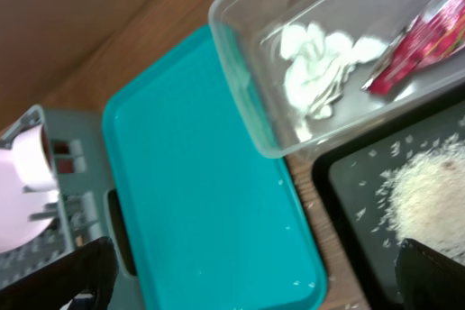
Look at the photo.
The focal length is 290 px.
Does the TCP fall short of the red shiny wrapper located at <459, 15> after 14 centimeters along its heading? Yes or no? Yes.
What move in the plane perpendicular to the gripper's axis makes the tool tip face the red shiny wrapper located at <459, 15> head-on, in centimetres? Correction is 19.5 centimeters right and 7.0 centimeters up.
Relative to the gripper, how far over to the left or right is the black tray located at <429, 122>, in centimetres? Approximately 17.9 centimeters right.
By how much should the gripper move forward to bring its tips level with the black tray located at <429, 122>, in centimetres? 21.4 centimeters in the pointing direction.
